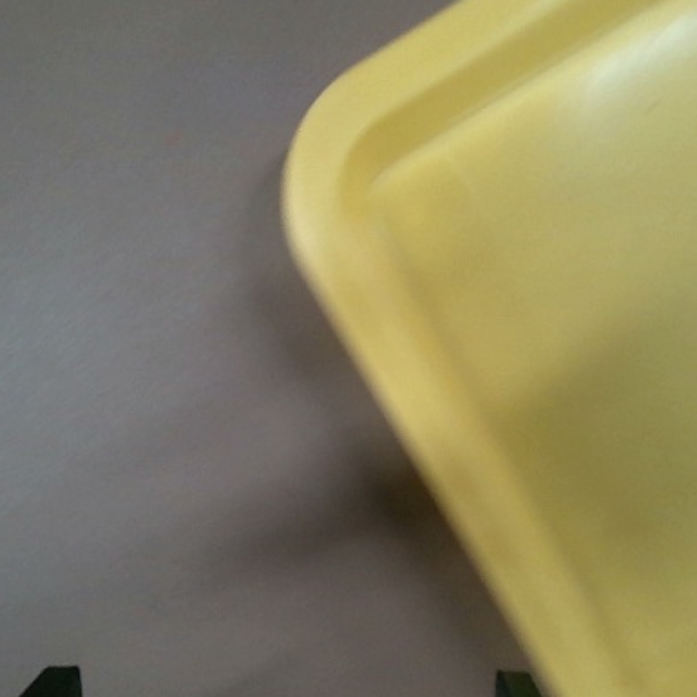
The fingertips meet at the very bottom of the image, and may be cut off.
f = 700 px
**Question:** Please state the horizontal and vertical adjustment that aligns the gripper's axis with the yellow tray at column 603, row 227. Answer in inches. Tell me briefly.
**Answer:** Move 3.7 in to the right and 4.6 in up.

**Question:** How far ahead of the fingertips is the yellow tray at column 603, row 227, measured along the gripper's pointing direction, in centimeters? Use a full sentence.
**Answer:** In the pointing direction, the distance still to close between the jaws and the yellow tray at column 603, row 227 is 6.9 cm.

